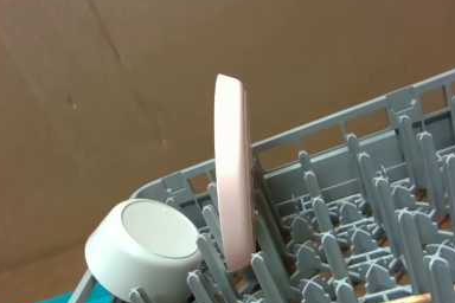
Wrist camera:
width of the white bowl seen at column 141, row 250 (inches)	3.9
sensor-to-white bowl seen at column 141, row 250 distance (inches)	13.2
